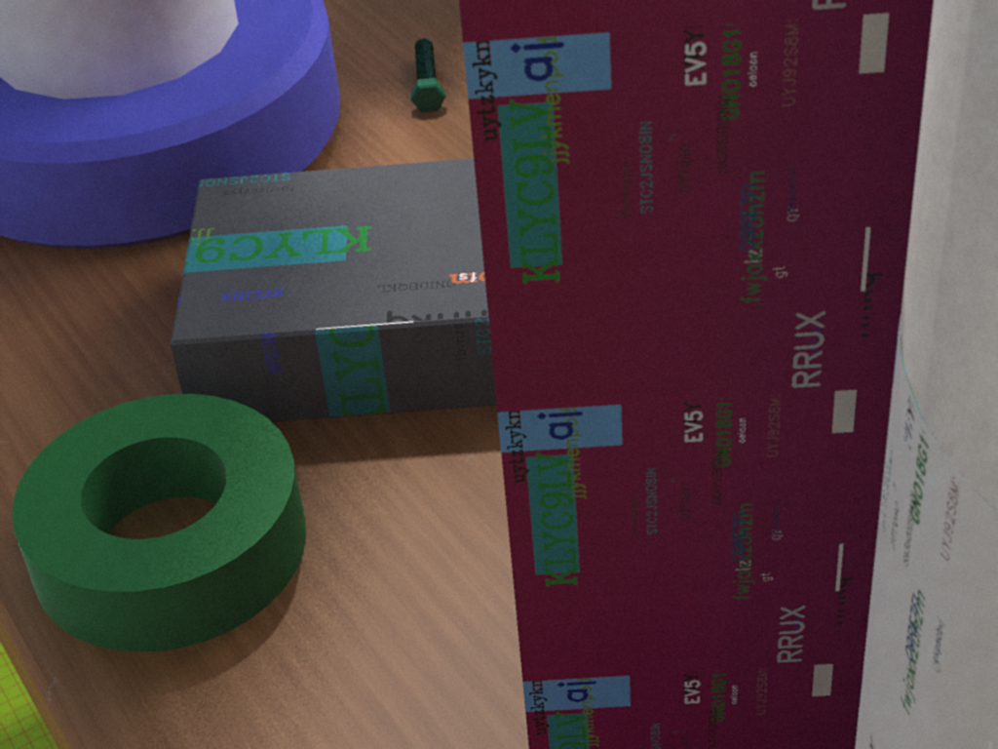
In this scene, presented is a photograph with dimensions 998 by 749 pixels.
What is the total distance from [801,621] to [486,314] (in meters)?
0.143

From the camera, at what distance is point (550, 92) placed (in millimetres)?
215

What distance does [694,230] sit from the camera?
0.752 ft

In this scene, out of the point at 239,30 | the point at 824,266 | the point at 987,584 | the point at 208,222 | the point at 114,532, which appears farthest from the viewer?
the point at 239,30

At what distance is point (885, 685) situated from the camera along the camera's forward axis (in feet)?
0.681

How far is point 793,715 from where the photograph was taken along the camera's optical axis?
0.970 feet

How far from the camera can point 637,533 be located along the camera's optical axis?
0.266 m

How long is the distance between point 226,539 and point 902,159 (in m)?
0.189

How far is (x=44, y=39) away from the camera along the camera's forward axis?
18.28 inches

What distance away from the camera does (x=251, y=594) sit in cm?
36.8

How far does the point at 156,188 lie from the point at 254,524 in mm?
136

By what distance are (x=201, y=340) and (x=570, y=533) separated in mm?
162

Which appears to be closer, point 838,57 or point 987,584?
point 987,584

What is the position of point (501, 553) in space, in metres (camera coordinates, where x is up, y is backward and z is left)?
(-0.040, -0.381, -0.001)

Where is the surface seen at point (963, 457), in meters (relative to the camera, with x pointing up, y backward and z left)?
(-0.008, -0.170, -0.046)

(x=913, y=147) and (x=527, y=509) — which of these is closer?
(x=913, y=147)

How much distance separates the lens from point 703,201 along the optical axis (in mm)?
226

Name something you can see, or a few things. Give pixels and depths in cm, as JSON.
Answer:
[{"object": "box", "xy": [337, 293], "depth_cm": 41.2}]
